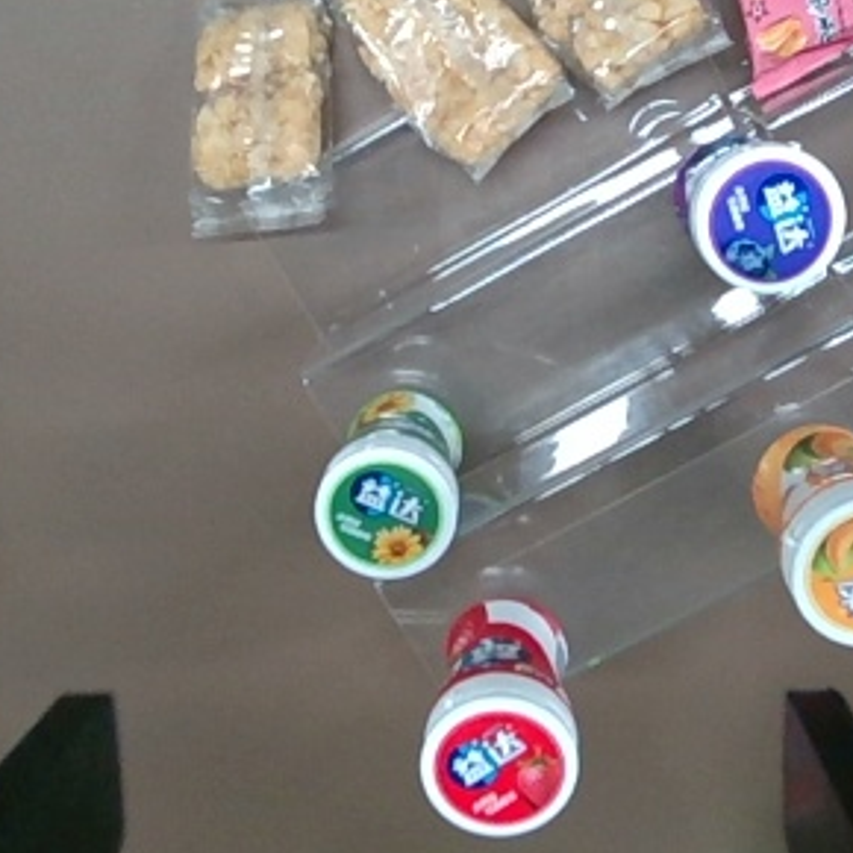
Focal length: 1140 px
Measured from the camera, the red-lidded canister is 38.6 centimeters away.
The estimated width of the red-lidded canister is 5.1 centimeters.
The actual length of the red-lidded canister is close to 9.1 centimeters.
